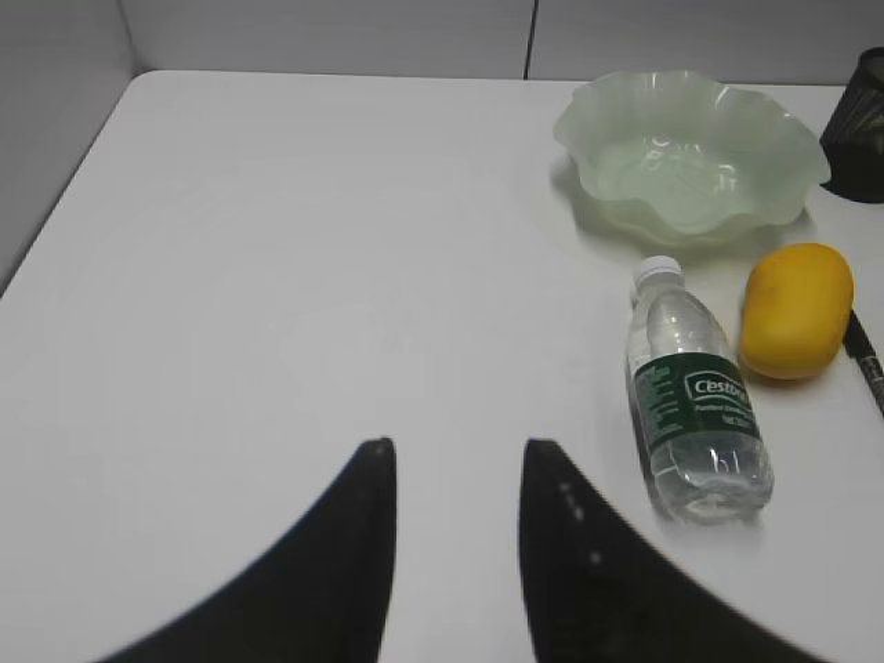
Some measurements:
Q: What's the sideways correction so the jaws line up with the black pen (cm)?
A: Probably 27.6 cm to the right.
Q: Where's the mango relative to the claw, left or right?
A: Easy: right.
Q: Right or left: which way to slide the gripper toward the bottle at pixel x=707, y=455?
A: Looks like right.
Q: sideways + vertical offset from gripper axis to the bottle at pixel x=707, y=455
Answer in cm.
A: You'd move 13.3 cm to the right and 12.2 cm down.
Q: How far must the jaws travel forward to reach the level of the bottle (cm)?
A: 20.4 cm ahead.
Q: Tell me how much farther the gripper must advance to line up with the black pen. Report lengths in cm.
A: About 32.5 cm, forward only.
